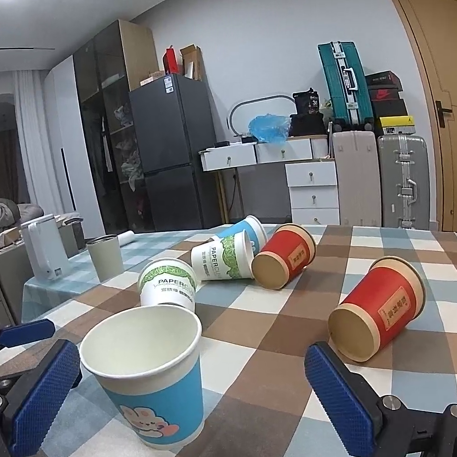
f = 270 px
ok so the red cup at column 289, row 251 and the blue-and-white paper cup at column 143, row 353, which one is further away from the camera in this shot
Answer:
The red cup.
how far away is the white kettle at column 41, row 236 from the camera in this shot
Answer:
Roughly 824 mm.
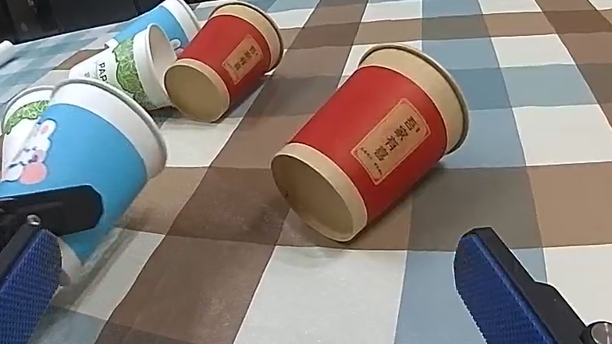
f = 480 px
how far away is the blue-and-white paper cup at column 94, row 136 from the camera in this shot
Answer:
Roughly 214 mm.
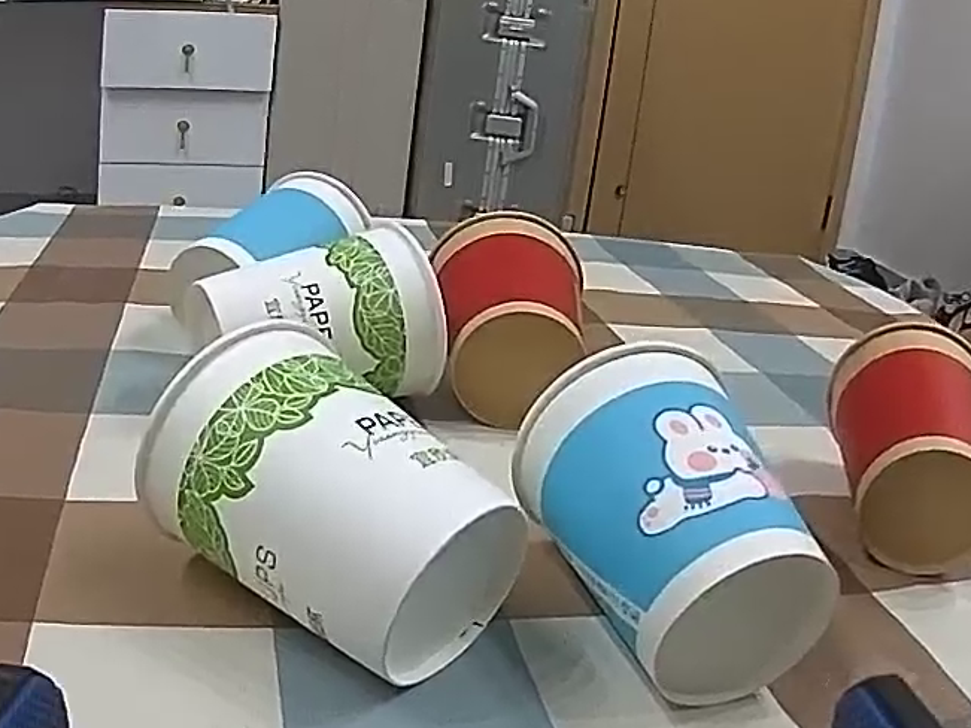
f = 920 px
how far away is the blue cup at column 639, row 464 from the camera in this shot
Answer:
Roughly 232 mm.
